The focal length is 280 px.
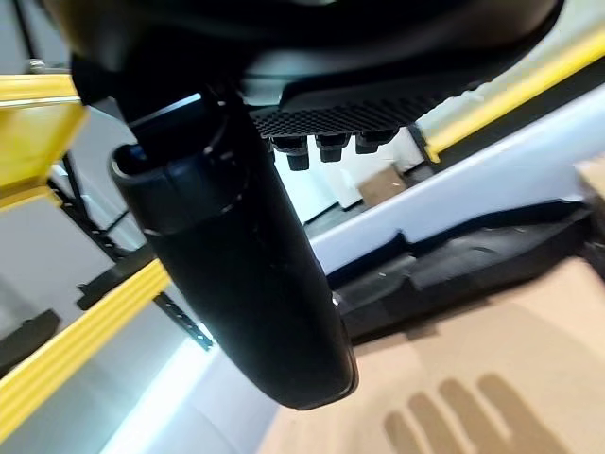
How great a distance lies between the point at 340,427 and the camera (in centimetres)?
21.4

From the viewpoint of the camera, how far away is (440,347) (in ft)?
0.705

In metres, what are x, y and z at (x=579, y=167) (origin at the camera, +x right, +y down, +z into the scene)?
(0.237, -0.058, 0.236)

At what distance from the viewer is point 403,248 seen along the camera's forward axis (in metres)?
0.334

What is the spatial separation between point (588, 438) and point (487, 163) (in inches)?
9.08

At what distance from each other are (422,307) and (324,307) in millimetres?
211

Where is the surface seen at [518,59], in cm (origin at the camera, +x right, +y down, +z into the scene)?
(3.8, -3.1, 4.9)

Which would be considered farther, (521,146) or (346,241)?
(346,241)

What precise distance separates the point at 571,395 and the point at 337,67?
0.634ft

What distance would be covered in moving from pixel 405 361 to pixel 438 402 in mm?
44

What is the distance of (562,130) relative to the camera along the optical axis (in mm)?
240

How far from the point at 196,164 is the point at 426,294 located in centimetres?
24.1

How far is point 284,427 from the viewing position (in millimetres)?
251

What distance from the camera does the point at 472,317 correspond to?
0.216 m

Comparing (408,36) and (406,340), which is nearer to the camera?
(408,36)

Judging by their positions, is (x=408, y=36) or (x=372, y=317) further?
(x=372, y=317)

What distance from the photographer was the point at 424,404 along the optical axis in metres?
0.187

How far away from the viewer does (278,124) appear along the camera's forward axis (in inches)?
2.65

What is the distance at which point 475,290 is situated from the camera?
22.5cm

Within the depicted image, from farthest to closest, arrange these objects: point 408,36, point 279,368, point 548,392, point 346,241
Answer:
point 346,241
point 548,392
point 279,368
point 408,36

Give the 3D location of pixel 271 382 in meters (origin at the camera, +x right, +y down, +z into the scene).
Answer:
(-0.007, 0.034, 0.066)

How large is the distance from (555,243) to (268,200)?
240 mm

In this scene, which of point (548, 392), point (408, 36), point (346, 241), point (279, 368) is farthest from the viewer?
point (346, 241)
